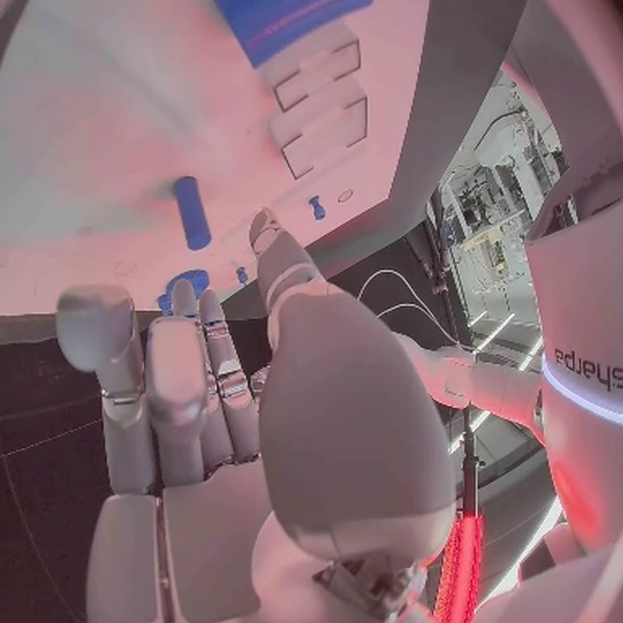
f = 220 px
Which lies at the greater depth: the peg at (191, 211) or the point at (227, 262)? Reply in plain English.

The point at (227, 262) is the farther one.

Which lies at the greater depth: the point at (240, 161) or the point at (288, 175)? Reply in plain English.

The point at (288, 175) is the farther one.

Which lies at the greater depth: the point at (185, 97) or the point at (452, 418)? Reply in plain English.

The point at (452, 418) is the farther one.

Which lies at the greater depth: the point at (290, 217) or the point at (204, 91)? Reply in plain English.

The point at (290, 217) is the farther one.

